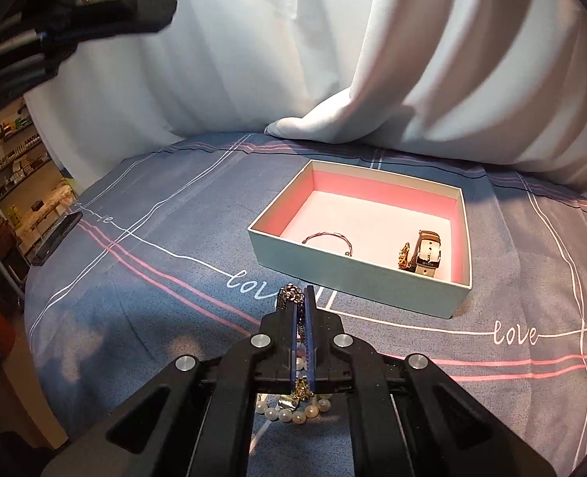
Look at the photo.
(1) How far does the camera sit from the spot at pixel (x=331, y=188)? Roughly is fine.
Solution: 329 mm
(2) i need the depth for the spot at pixel (x=200, y=293)
Roughly is fine.
Solution: 225 mm
(3) Distance of the spot at pixel (x=401, y=306) from the lens? Roughly is fine.
Solution: 193 mm
